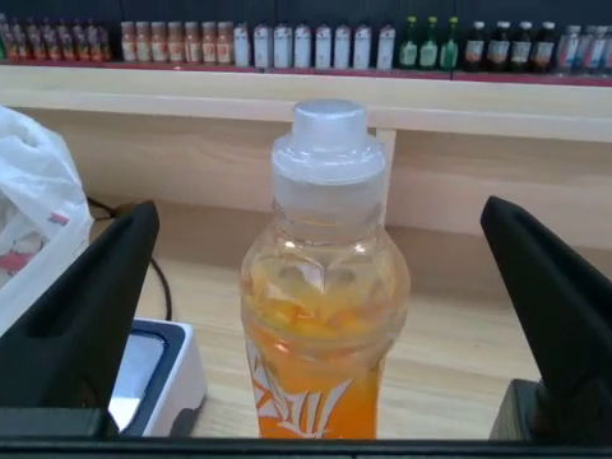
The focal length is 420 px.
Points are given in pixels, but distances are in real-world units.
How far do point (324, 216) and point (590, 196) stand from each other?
435mm

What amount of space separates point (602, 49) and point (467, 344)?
158.8cm

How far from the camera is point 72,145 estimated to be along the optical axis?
0.578m

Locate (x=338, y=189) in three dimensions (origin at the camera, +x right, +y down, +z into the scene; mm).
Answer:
(9, -11, 121)

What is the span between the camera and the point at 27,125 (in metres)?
0.387

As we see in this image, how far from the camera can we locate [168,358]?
10.31 inches

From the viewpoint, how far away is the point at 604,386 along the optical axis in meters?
0.075

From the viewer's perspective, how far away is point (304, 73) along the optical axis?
1717mm

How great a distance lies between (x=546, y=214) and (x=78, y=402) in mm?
502

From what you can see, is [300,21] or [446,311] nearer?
[446,311]

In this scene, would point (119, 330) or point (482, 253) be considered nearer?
point (119, 330)

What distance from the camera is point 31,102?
0.429m

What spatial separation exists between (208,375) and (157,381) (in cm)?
9.1

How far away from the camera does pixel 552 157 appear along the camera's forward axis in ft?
1.424

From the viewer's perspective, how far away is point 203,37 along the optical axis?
172.6 centimetres

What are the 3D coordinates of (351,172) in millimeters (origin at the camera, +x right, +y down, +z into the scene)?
(13, -16, 119)

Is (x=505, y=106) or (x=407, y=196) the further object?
(x=407, y=196)

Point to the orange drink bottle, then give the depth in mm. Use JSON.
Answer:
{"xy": [325, 318], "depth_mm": 138}
